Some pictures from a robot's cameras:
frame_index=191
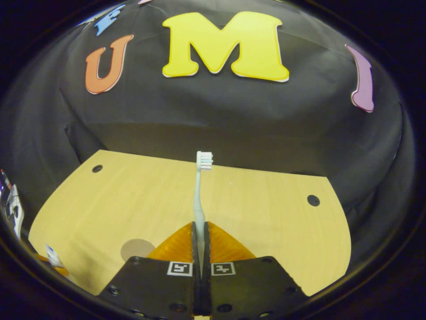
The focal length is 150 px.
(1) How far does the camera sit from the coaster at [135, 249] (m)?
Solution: It's roughly 0.225 m from the lens.
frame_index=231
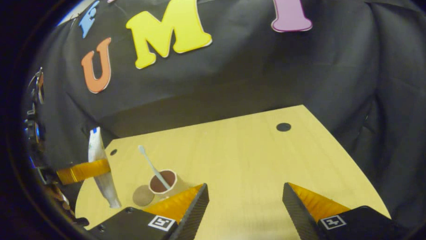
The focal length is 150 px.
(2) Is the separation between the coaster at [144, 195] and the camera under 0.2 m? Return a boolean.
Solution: false
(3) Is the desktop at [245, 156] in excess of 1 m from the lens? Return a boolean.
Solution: false
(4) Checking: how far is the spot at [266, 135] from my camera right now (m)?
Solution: Roughly 0.474 m from the viewpoint.
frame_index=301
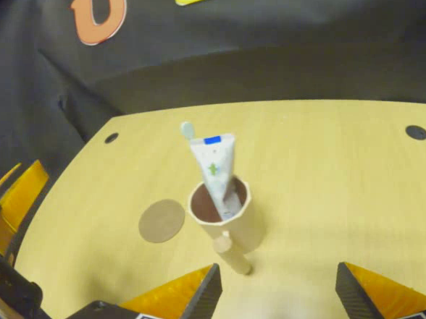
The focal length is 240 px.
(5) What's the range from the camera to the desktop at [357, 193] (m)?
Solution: That's 0.304 m.
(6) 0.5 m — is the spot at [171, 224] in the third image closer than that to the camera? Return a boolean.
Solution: true
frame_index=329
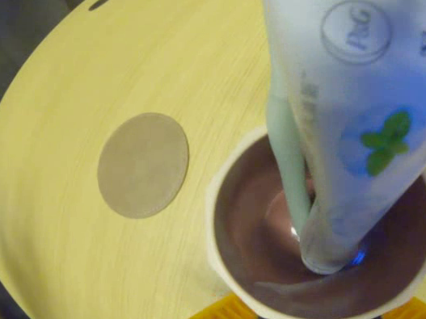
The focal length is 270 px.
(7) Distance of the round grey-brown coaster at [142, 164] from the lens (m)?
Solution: I'd say 0.198 m.
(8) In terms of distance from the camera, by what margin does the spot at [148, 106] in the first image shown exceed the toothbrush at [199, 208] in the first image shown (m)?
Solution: My estimate is 0.271 m.
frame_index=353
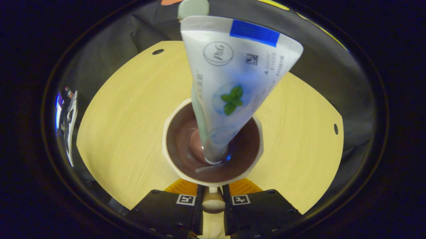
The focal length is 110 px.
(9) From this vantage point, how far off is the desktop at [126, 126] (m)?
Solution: Roughly 0.176 m from the viewpoint.
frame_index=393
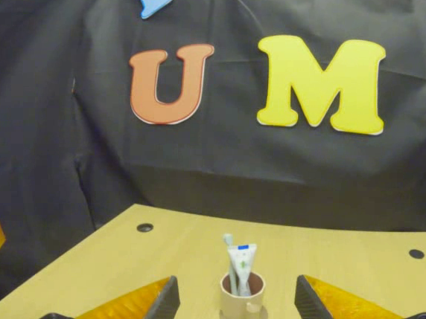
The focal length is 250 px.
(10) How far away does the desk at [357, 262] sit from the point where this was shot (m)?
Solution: Its depth is about 0.482 m.
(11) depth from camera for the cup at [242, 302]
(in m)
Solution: Estimated at 0.310 m.
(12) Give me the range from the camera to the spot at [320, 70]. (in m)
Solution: I'd say 0.575 m.
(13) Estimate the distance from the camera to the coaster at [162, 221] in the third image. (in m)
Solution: Around 0.377 m.
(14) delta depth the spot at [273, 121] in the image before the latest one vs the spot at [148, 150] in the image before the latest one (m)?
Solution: 0.054 m behind.
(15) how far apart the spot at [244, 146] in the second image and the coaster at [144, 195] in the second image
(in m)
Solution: Close to 0.365 m.
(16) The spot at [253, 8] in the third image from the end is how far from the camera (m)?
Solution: The camera is 0.244 m from the spot at [253, 8] in the third image from the end.
